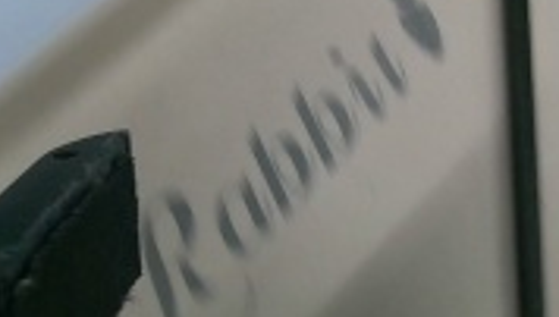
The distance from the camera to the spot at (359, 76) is 153 mm.
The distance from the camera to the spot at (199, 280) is 138 mm.
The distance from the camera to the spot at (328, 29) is 157 mm.
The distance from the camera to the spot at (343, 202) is 143 mm.
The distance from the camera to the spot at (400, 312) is 136 mm.
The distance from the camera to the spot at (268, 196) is 144 mm.
